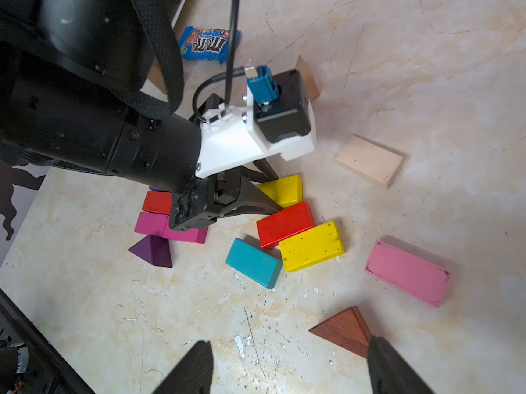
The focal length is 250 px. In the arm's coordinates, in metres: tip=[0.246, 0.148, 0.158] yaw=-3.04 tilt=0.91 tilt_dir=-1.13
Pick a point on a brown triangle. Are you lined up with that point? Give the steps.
Brown triangle: at (346, 330)
Spot straight below the gripper: (349, 334)
Gap right in the image ~ -0.003 m
Gap up in the image ~ 0.003 m
Image right, in the arm's axes = (cos(yaw), sin(yaw)) = (cos(-3.04), sin(-3.04)) = (-0.995, -0.101)
Image up, in the arm's axes = (-sin(yaw), cos(yaw)) = (0.101, -0.995)
Move = gap right * image right + gap up * image up = -0.003 * (-0.995, -0.101) + 0.003 * (0.101, -0.995) = (0.003, -0.003) m
Goal = tip + move = (0.246, 0.148) + (0.003, -0.003) = (0.249, 0.145) m
Length of the move = sqrt(0.003**2 + (-0.003)**2) = 0.004 m
Lined up (within 0.02 m)? 0.004 < 0.02, so yes
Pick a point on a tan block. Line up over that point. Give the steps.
Tan block: at (368, 161)
Spot straight below the gripper: (349, 334)
Gap right in the image ~ 0.030 m
Gap up in the image ~ 0.150 m
Image right, in the arm's axes = (cos(yaw), sin(yaw)) = (cos(-3.04), sin(-3.04)) = (-0.995, -0.101)
Image up, in the arm's axes = (-sin(yaw), cos(yaw)) = (0.101, -0.995)
Move = gap right * image right + gap up * image up = 0.030 * (-0.995, -0.101) + 0.150 * (0.101, -0.995) = (-0.015, -0.152) m
Goal = tip + move = (0.246, 0.148) + (-0.015, -0.152) = (0.231, -0.004) m
Length of the move = sqrt((-0.015)**2 + (-0.152)**2) = 0.153 m
Lined up before moving (within 0.02 m)? 0.153 >= 0.02, so no
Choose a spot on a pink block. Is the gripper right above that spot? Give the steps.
Pink block: at (407, 273)
Spot straight below the gripper: (349, 334)
Gap right in the image ~ 0.050 m
Gap up in the image ~ 0.044 m
Image right, in the arm's axes = (cos(yaw), sin(yaw)) = (cos(-3.04), sin(-3.04)) = (-0.995, -0.101)
Image up, in the arm's axes = (-sin(yaw), cos(yaw)) = (0.101, -0.995)
Move = gap right * image right + gap up * image up = 0.050 * (-0.995, -0.101) + 0.044 * (0.101, -0.995) = (-0.045, -0.049) m
Goal = tip + move = (0.246, 0.148) + (-0.045, -0.049) = (0.201, 0.099) m
Length of the move = sqrt((-0.045)**2 + (-0.049)**2) = 0.067 m
Lined up (within 0.02 m)? 0.067 >= 0.02, so no
